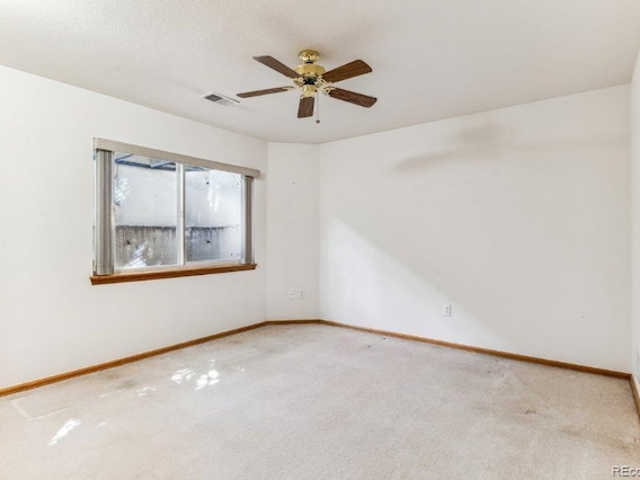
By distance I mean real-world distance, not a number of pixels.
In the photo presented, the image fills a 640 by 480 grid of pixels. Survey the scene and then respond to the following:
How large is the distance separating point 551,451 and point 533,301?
5.67 ft

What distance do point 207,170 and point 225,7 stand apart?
2541 millimetres

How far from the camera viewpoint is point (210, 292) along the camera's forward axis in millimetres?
4269

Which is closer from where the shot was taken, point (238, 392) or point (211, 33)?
point (211, 33)

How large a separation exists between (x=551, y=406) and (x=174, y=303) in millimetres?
3471

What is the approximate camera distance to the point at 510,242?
11.8 ft

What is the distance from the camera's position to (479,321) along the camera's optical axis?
3787mm

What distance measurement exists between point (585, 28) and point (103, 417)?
3.89 m

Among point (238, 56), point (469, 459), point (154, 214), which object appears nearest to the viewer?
point (469, 459)

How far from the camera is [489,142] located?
3.72 meters

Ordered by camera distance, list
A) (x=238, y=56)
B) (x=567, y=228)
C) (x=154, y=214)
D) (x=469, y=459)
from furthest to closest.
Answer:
(x=154, y=214) > (x=567, y=228) > (x=238, y=56) > (x=469, y=459)

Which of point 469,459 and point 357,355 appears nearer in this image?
point 469,459

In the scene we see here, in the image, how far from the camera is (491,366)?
11.0 ft

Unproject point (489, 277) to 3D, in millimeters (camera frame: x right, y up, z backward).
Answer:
(1719, -383, -3732)

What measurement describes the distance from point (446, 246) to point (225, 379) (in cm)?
260

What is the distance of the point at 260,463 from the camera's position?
1.93 metres

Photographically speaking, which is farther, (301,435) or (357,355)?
(357,355)

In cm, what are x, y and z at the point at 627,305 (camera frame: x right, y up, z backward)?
(254, -55, -304)

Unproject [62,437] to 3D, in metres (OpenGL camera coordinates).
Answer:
(-1.51, -1.16, -2.17)

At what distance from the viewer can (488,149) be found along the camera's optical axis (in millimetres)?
3728

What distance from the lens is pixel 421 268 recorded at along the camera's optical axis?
4185 mm

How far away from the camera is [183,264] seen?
4118 mm

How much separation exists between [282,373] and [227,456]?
121 cm
